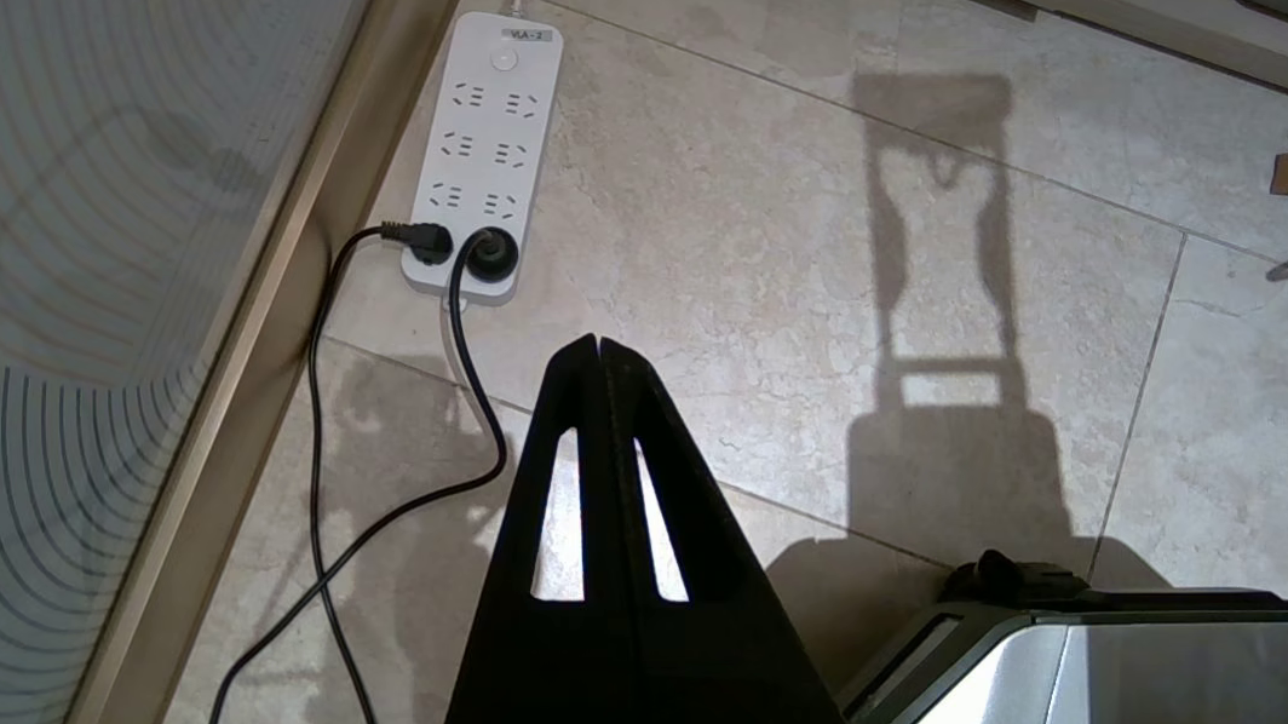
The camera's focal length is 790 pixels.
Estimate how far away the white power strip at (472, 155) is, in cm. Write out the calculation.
True size ≈ 8.7 cm
Endpoints: (428, 145), (537, 170)
Size in the image = √((537 - 428)² + (170 - 145)²) = 112 px
Depth = focal length · true size / size in the image = 790 · 8.7 / 112 = 61.4 cm
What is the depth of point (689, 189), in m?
0.635
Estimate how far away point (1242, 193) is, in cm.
64.0
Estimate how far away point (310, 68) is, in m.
0.473
